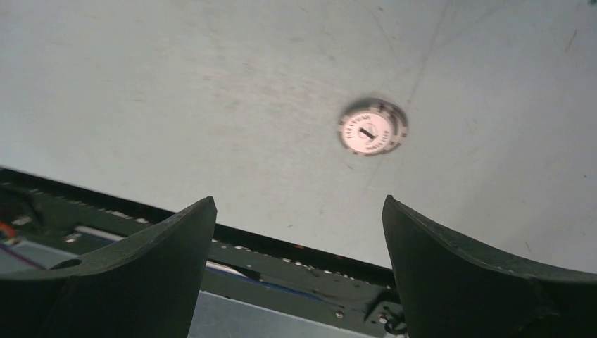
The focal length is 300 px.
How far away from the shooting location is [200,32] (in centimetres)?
20.0

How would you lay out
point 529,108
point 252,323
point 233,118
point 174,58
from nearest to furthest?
point 529,108 → point 174,58 → point 233,118 → point 252,323

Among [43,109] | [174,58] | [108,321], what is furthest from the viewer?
[43,109]

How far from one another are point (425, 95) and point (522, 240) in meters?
0.163

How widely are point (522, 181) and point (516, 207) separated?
1.04 inches

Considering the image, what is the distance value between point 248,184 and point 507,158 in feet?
0.675

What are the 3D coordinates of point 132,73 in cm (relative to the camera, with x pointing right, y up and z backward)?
(-12.9, 7.3, -23.0)

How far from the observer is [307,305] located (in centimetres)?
38.2

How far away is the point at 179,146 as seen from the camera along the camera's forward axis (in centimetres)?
26.7

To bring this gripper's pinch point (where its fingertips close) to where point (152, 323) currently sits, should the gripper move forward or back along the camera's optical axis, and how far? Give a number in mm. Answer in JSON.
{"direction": "back", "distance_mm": 66}

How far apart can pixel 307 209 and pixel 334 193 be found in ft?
0.113

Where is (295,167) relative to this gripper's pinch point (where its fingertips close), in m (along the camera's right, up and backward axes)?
(-0.003, 0.019, -0.106)

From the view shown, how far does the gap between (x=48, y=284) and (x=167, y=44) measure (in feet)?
0.654

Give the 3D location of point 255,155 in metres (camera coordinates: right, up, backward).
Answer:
(-0.039, 0.011, -0.256)

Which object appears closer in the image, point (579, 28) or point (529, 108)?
point (579, 28)

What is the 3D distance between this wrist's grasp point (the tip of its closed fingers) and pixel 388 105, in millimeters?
102

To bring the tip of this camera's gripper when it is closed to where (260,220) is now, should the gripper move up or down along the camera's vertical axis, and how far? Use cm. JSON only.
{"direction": "down", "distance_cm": 3.5}

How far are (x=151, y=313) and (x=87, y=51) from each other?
22.6 centimetres

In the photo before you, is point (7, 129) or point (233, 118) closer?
point (233, 118)

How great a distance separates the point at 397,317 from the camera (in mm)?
354

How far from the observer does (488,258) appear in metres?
0.078

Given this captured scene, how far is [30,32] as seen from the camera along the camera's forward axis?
226mm

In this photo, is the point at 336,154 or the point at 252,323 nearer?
the point at 336,154

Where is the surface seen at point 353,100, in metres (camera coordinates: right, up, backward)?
(0.036, 0.047, -0.208)

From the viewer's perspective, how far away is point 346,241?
0.987 feet

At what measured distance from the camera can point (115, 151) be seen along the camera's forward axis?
11.32 inches

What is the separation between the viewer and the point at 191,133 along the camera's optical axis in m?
0.255
